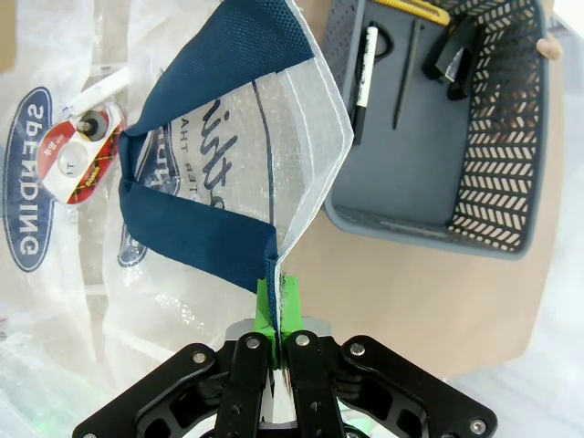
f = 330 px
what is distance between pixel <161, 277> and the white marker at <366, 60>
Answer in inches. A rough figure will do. Estimated: 13 in.
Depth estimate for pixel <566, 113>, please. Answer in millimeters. Close to 432 mm.
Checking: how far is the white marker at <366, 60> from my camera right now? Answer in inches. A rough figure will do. It's about 13 in away.
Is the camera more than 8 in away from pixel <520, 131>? yes
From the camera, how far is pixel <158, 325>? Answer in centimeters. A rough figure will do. About 34 cm from the camera.
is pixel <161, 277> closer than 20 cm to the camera no
